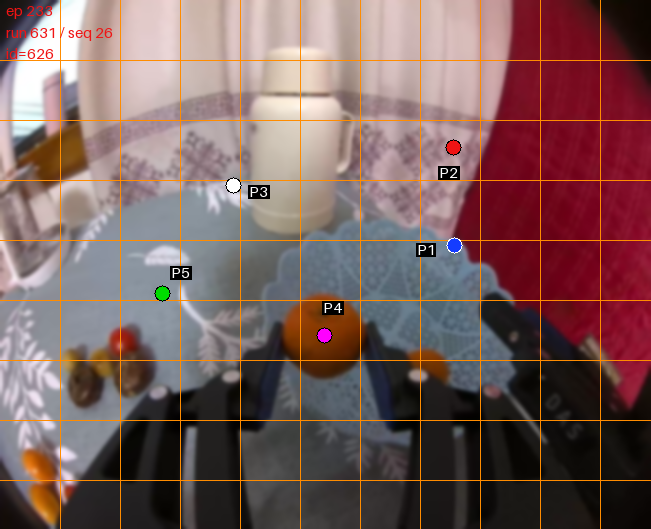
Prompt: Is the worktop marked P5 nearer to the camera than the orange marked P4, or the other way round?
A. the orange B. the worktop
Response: A

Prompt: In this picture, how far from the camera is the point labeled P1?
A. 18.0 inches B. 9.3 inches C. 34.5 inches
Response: B

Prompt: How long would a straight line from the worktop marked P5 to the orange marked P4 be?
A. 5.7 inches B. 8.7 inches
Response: B

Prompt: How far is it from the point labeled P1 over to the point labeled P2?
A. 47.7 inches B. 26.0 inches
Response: B

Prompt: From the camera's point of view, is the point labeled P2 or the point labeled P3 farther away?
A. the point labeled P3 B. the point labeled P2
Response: B

